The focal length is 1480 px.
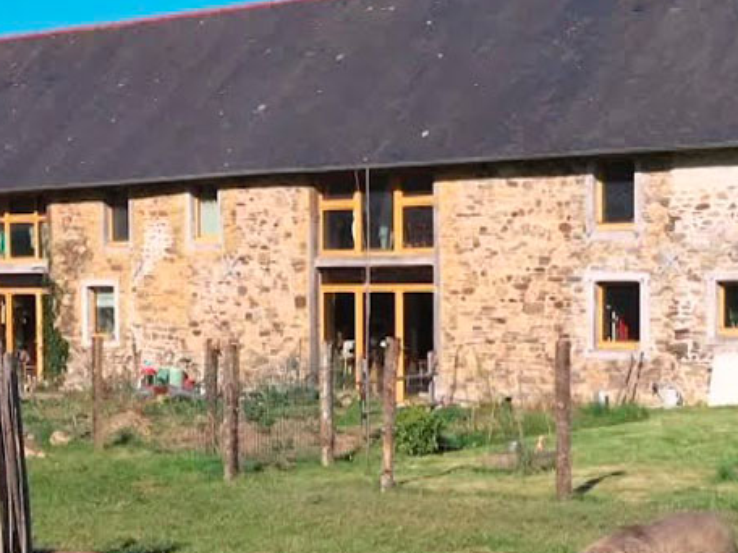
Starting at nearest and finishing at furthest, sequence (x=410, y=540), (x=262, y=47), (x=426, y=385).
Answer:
(x=410, y=540), (x=426, y=385), (x=262, y=47)

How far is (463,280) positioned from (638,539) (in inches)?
633

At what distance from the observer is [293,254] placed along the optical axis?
25.8 meters

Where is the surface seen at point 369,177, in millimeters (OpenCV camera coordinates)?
(33, -1666, 25027)

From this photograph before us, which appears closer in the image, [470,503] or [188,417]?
[470,503]

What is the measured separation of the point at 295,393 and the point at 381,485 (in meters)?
9.14

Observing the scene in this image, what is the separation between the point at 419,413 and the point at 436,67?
10.00 metres

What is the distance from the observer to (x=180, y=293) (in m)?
27.3

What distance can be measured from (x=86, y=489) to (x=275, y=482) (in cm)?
184

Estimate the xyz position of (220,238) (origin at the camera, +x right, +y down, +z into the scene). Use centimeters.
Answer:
(-259, -67, 2681)

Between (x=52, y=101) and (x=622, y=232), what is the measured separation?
14672 mm

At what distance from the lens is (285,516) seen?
12769 millimetres

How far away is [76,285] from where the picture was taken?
2905cm

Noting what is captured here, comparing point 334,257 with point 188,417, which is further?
point 334,257

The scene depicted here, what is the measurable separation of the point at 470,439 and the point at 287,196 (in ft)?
28.2

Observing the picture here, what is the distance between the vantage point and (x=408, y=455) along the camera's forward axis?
1697cm

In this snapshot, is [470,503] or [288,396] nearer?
[470,503]

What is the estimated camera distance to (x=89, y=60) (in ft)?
108

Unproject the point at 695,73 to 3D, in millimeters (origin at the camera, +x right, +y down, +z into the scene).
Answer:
(4952, -3100, 22188)

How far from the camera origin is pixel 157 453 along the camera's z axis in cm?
1757

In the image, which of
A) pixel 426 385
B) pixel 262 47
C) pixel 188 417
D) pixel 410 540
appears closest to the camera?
pixel 410 540

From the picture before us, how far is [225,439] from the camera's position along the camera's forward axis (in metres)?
15.7

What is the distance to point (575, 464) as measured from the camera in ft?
51.4
